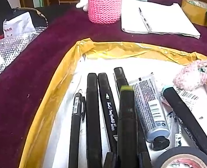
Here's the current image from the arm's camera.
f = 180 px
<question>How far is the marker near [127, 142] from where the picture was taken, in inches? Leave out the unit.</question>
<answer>4.7</answer>
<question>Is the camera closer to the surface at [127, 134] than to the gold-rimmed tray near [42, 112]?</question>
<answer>Yes</answer>
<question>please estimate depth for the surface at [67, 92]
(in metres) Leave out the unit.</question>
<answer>0.208</answer>
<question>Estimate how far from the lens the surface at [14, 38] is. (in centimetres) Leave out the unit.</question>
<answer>87.3</answer>
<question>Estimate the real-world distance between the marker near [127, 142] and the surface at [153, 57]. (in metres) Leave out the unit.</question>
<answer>0.152</answer>
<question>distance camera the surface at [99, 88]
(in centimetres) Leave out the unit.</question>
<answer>22.0</answer>
